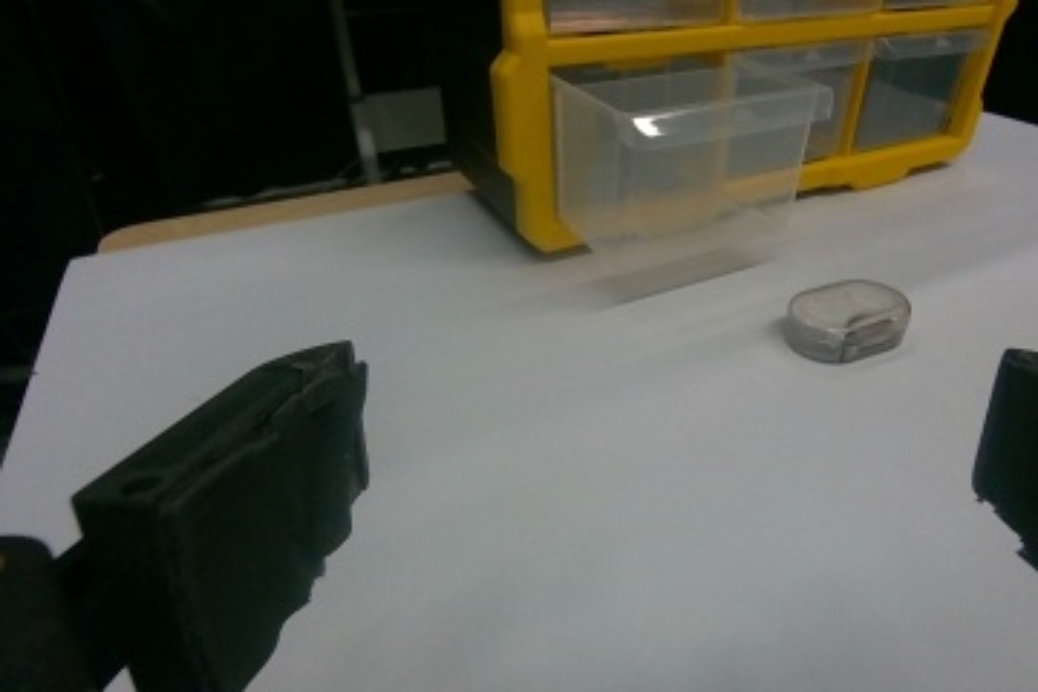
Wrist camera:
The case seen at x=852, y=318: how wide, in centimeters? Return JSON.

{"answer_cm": 6.1}

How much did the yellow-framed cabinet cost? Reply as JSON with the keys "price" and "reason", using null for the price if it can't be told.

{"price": null, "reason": "The photo doesn't show what the cabinet cost."}

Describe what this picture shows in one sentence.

Two dark gripper fingers reach over a white surface holding a small translucent grey oval object and a yellow-framed cabinet with clear plastic drawers, one of them pulled open.

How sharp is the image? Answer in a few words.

Somewhat soft and grainy.

